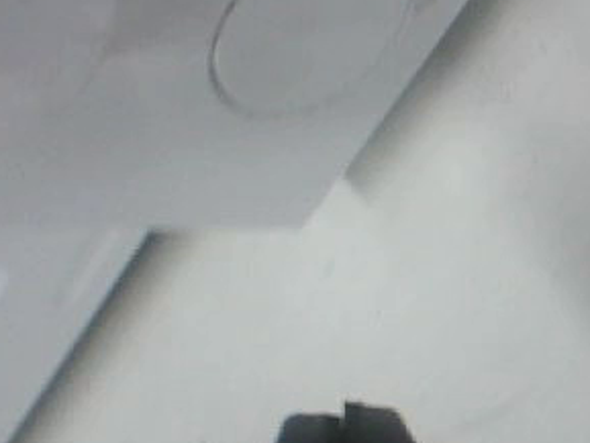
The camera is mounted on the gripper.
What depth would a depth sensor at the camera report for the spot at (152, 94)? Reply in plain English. In this image, the depth of the spot at (152, 94) is roughly 0.15 meters.
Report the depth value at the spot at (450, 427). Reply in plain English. From the lens, the spot at (450, 427) is about 0.19 meters away.
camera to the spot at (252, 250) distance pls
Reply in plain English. The spot at (252, 250) is at a depth of 0.23 meters.
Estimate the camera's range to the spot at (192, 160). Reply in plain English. The spot at (192, 160) is at a depth of 0.16 meters.
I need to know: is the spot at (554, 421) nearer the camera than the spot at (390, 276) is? Yes
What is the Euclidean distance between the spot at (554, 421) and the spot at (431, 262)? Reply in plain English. The straight-line distance between the spot at (554, 421) and the spot at (431, 262) is 0.04 meters.
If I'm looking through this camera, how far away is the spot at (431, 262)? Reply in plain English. Looking through the camera, the spot at (431, 262) is about 0.20 meters away.
